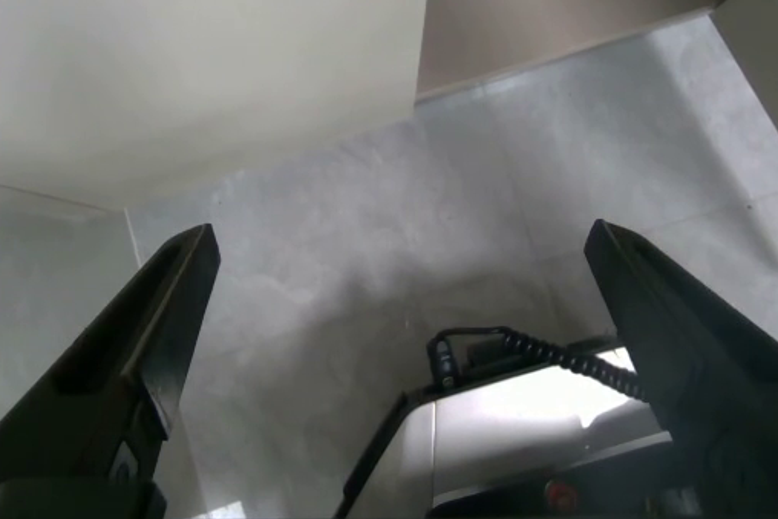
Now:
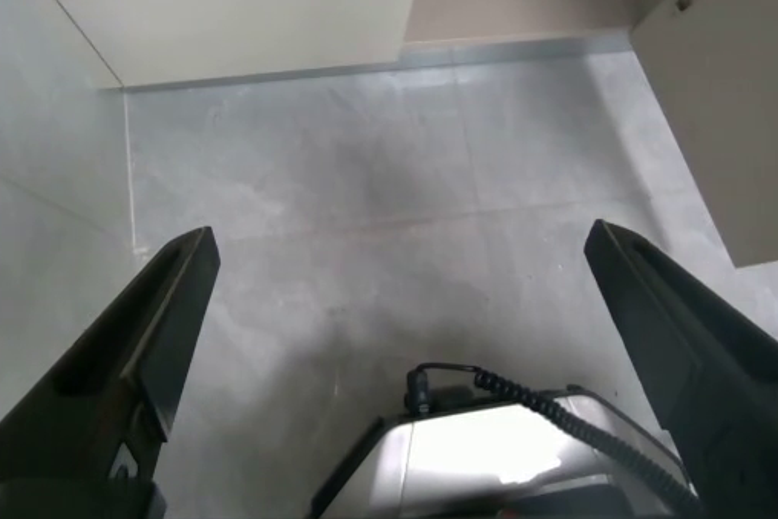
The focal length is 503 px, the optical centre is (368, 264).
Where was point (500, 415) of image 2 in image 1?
[535, 379]
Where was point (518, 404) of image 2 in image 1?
[555, 366]
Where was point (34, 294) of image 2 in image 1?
[16, 324]
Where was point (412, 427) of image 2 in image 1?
[436, 404]
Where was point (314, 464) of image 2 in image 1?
[358, 432]
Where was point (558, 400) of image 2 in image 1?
[603, 355]
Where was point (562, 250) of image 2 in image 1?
[607, 163]
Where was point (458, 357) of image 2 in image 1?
[497, 303]
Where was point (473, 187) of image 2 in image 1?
[493, 107]
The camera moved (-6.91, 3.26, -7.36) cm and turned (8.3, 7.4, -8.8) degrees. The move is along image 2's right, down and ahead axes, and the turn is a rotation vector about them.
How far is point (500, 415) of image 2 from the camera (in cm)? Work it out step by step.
Match in image 1: (535, 379)
Lens distortion: small
Without the rotation = (535, 379) rotated by (-8.3, -7.4, 8.8) degrees = (447, 474)
Shift in y = 474 − 415 = 59 px
Pixels from centre = 474 − 264 = 210 px
Depth = (focal length × move down − pixels from centre × move ahead) ÷ shift = (503 × 3.26 − 210 × (-7.36)) ÷ 59 = (1639.78 − (-1545.6)) ÷ 59 = 3185.38 ÷ 59 = 54.0 cm
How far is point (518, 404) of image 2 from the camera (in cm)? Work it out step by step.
Match in image 1: (555, 366)
Lens distortion: small
Without the rotation = (555, 366) rotated by (-8.3, -7.4, 8.8) degrees = (467, 462)
Shift in y = 462 − 404 = 58 px
Pixels from centre = 462 − 264 = 198 px
Depth = (focal length × move down − pixels from centre × move ahead) ÷ shift = (503 × 3.26 − 198 × (-7.36)) ÷ 58 = (1639.78 − (-1457.28)) ÷ 58 = 3097.06 ÷ 58 = 53.4 cm
